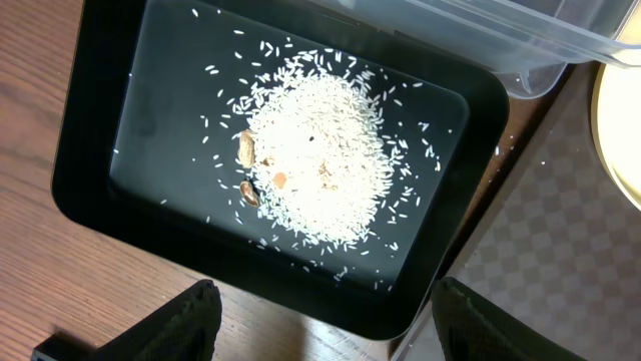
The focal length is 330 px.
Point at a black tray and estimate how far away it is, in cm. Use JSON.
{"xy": [112, 186], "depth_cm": 26.8}
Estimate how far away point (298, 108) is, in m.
0.24
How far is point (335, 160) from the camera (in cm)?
24.1
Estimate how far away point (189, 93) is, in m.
0.25
